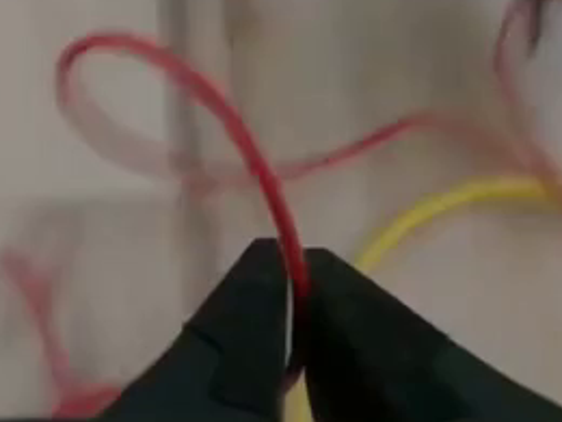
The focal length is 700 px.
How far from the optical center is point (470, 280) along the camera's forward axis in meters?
0.166

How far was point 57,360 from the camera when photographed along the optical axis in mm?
140

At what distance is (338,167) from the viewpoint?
0.549 feet

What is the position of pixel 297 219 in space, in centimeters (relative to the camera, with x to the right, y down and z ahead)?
(0.3, 0.2, 16.1)

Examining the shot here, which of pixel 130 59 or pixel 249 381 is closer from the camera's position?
pixel 249 381

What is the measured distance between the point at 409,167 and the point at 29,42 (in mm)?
96

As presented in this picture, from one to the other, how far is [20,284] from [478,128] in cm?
11.5

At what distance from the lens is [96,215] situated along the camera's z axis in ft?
0.493

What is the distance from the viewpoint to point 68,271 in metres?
0.145

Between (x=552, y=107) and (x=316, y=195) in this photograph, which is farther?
(x=552, y=107)

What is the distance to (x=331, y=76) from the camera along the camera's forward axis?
17.4cm

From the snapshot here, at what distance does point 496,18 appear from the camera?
19.2 cm

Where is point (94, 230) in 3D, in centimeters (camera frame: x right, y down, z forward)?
(-4.1, 0.4, 14.9)

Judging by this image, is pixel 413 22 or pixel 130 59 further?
pixel 413 22

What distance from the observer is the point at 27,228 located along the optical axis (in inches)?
5.75

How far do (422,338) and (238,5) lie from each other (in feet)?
0.396

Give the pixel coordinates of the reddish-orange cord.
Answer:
(286, 226)
